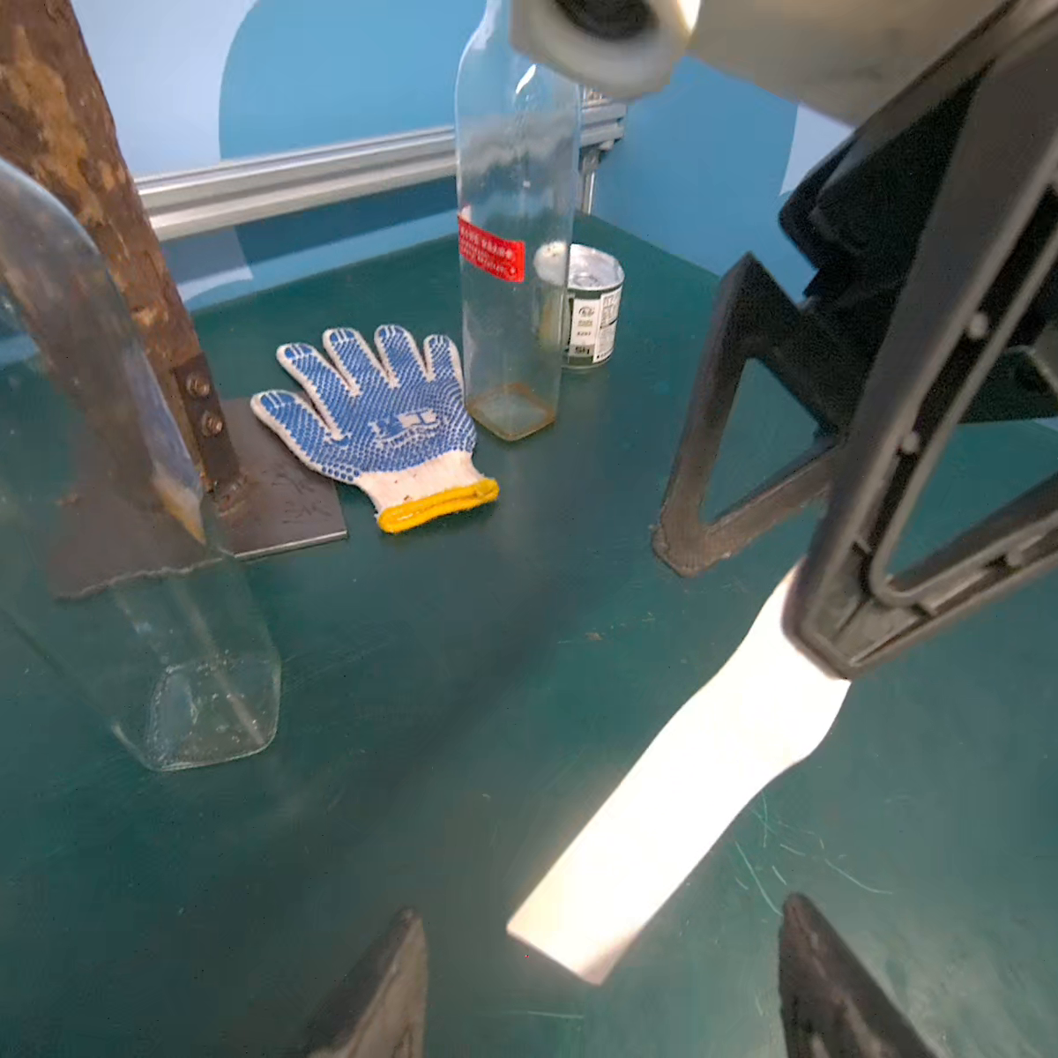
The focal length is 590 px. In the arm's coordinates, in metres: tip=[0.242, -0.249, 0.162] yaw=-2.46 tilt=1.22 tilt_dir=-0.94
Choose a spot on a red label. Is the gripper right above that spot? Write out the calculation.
Red label: at (515, 274)
Where the gripper would land: (542, 1044)
Offset right in the image ≈ -0.045 m
Offset up in the image ≈ 0.318 m
Image right, in the arm's axes = (cos(yaw), sin(yaw)) = (cos(-2.46), sin(-2.46)) = (-0.777, -0.630)
Image up, in the arm's axes = (-sin(yaw), cos(yaw)) = (0.630, -0.777)
Move = offset right × image right + offset up × image up = -0.045 × (-0.777, -0.630) + 0.318 × (0.630, -0.777) = (0.235, -0.219) m
Target = tip + move = (0.242, -0.249) + (0.235, -0.219) = (0.477, -0.468) m
Distance to move = √(0.235² + (-0.219)²) = 0.321 m
Lined up (within 0.02 m)? 0.321 ≥ 0.02, so no
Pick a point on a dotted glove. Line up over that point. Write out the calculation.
Dotted glove: at (380, 420)
Where the gripper would land: (542, 1044)
Offset right in the image ≈ -0.126 m
Offset up in the image ≈ 0.298 m
Image right, in the arm's axes = (cos(yaw), sin(yaw)) = (cos(-2.46), sin(-2.46)) = (-0.777, -0.630)
Image up, in the arm's axes = (-sin(yaw), cos(yaw)) = (0.630, -0.777)
Move = offset right × image right + offset up × image up = -0.126 × (-0.777, -0.630) + 0.298 × (0.630, -0.777) = (0.286, -0.152) m
Target = tip + move = (0.242, -0.249) + (0.286, -0.152) = (0.528, -0.401) m
Distance to move = √(0.286² + (-0.152)²) = 0.324 m
Lined up before the move (within 0.02 m)? 0.324 ≥ 0.02, so no
